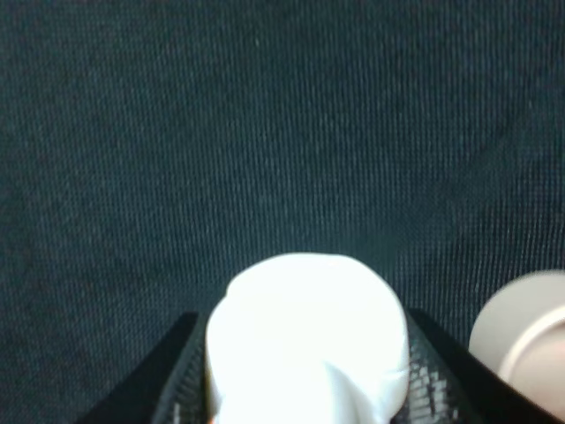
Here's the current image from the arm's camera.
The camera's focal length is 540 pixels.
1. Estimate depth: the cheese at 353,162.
I don't see any cheese in this image.
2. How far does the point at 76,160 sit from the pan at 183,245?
I can't spot any pan.
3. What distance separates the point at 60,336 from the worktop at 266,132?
11.1 cm
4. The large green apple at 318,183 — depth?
I can't see the large green apple here.
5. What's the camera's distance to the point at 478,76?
18.2 cm
